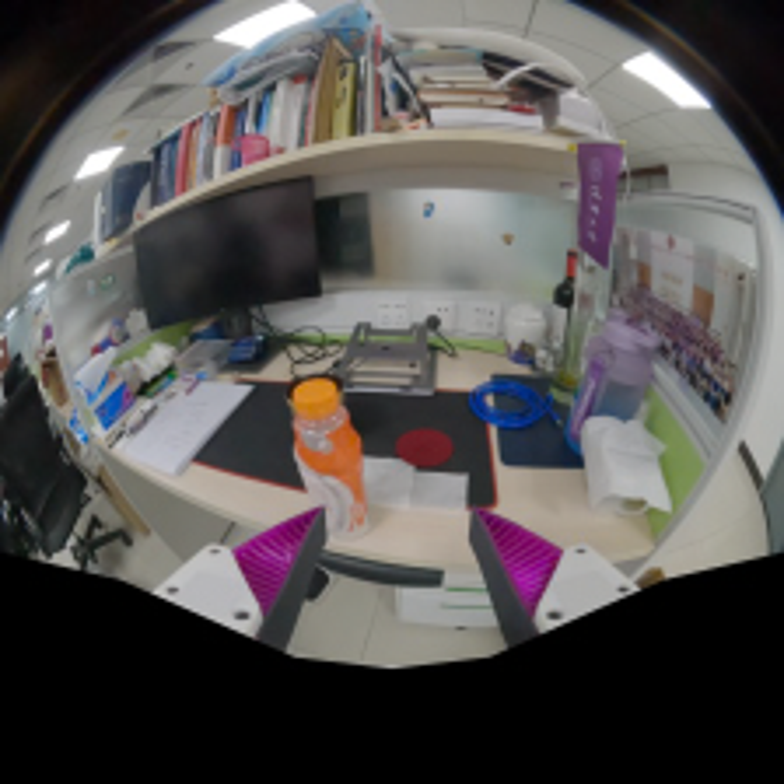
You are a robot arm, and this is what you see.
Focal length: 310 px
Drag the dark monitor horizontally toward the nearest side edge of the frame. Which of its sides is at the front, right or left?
left
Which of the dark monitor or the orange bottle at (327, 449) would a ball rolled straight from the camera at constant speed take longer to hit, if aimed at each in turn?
the dark monitor
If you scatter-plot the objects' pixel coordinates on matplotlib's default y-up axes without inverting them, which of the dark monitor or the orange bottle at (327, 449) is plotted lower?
the dark monitor
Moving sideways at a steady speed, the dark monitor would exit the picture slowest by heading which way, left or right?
right
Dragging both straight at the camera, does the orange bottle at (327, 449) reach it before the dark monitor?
yes
